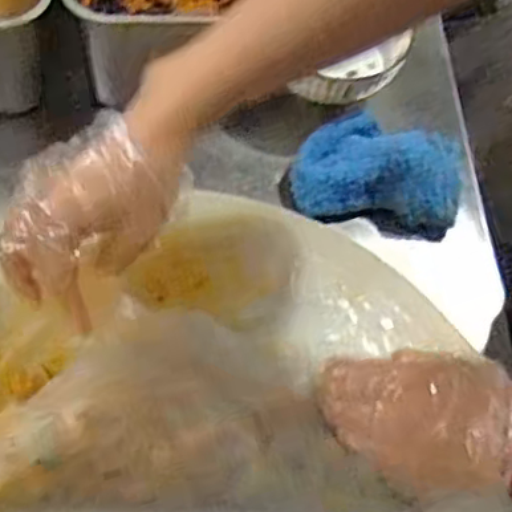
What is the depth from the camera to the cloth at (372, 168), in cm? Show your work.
Edge pixels: (291, 160), (460, 208)
Actual size across the line of sight: about 13.2 cm
Size in the image = sqrt((460 - 291)^2 + (208 - 160)^2) = 176 px
Focal length: about 810 px
Distance from the camera = focal length * actual size / size in the image = 810 * 13.2 / 176 = 60.8 cm
